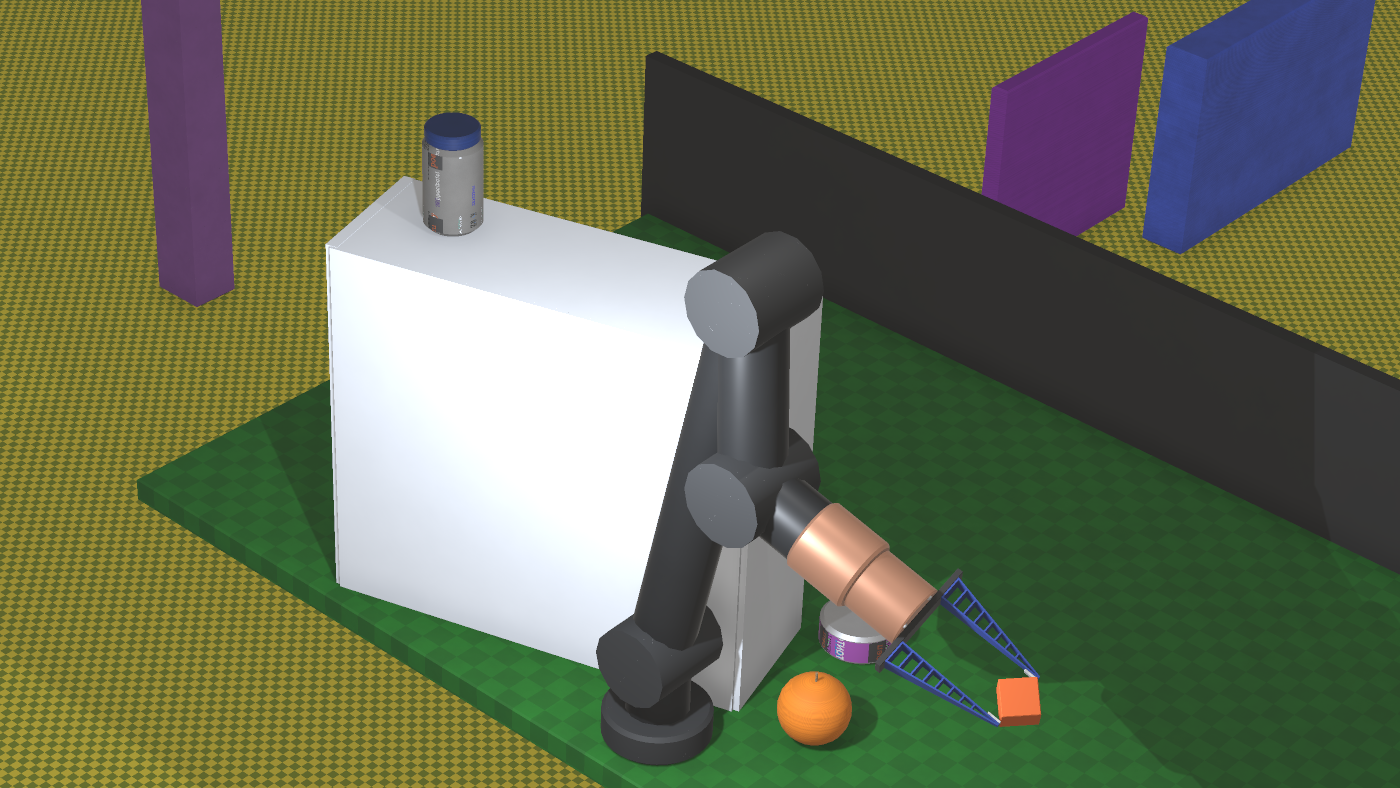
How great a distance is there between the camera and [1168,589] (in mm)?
3446

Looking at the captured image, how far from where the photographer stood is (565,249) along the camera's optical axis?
3.184 metres

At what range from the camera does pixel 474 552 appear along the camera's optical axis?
3.289 metres

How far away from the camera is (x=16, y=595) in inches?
190.09

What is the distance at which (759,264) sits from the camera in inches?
111.31

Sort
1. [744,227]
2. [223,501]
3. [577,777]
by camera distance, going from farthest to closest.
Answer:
[577,777], [744,227], [223,501]

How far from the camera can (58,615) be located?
15.717 feet

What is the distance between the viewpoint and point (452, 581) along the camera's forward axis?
332.3 centimetres

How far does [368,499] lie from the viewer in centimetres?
331.7

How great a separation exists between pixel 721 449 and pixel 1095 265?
843 millimetres

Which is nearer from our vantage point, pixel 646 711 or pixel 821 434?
pixel 646 711

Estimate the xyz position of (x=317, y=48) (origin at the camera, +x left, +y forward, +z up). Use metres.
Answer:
(0.759, 6.365, 0.685)

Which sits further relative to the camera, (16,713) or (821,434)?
(16,713)

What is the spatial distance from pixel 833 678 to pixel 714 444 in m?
0.368

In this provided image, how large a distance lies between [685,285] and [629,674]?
383mm

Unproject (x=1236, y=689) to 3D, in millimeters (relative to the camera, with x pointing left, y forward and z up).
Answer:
(-552, 3304, -304)

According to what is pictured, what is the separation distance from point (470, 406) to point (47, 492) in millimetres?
2032
